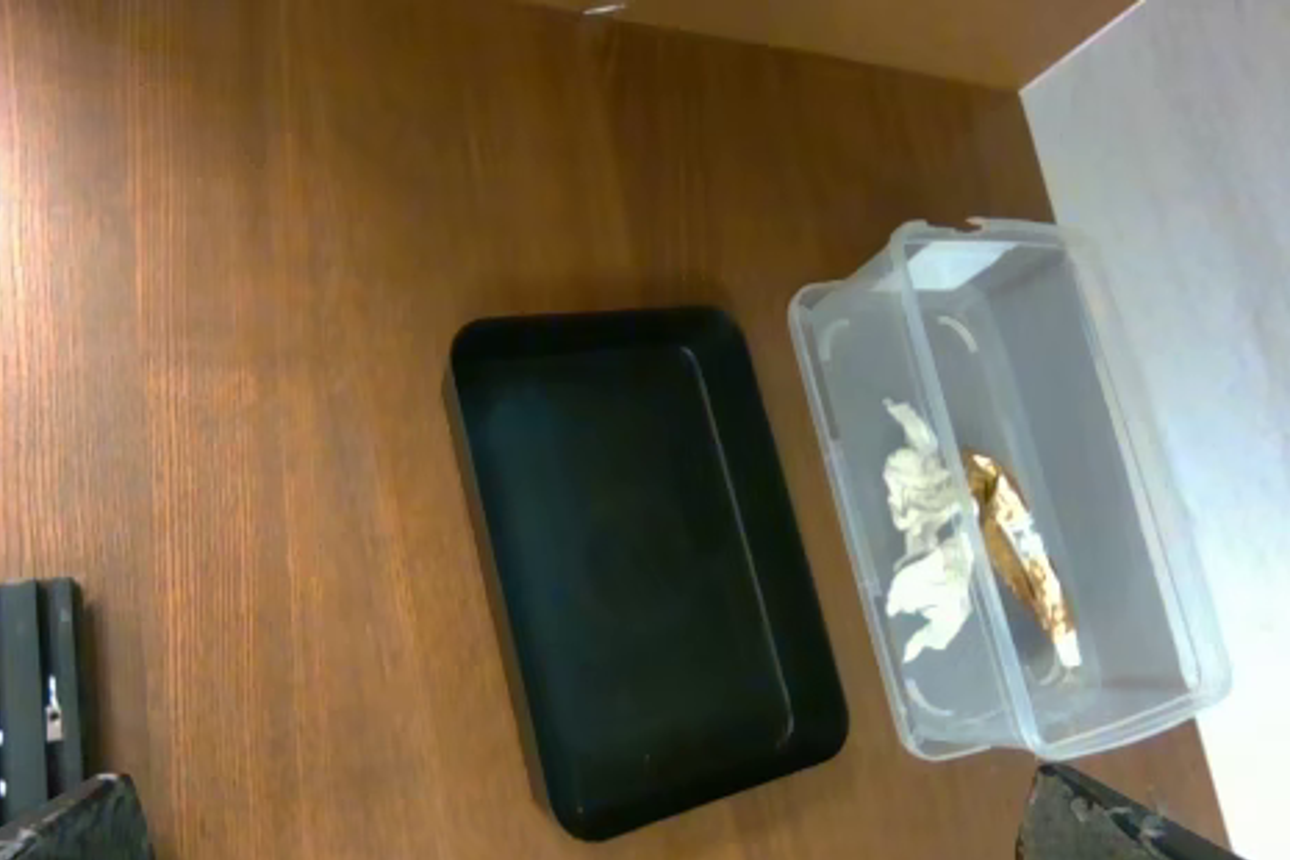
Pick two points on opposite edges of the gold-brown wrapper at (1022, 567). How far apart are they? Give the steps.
Real size ≈ 15.4 cm
Edges: (977, 454), (1062, 665)
Size in pixels = √((1062 − 977)² + (665 − 454)²) = 227 px
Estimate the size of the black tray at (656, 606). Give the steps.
Real size ≈ 28.0 cm
Edges: (577, 318), (706, 800)
Size in pixels = √((706 − 577)² + (800 − 318)²) = 499 px
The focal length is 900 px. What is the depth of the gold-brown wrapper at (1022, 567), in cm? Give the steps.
Depth = focal length × real size ÷ size in pixels = 900 × 15.4 ÷ 227 = 61.1 cm
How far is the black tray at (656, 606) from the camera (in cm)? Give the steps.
Depth = focal length × real size ÷ size in pixels = 900 × 28.0 ÷ 499 = 50.5 cm
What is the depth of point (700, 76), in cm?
63.0
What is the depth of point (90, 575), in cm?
40.1
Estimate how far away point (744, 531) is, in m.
0.548
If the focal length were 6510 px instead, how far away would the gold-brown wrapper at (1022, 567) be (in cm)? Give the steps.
Depth = focal length × real size ÷ size in pixels = 6510 × 15.4 ÷ 227 = 441.6 cm
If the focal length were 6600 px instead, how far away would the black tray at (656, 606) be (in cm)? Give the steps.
Depth = focal length × real size ÷ size in pixels = 6600 × 28.0 ÷ 499 = 370.3 cm
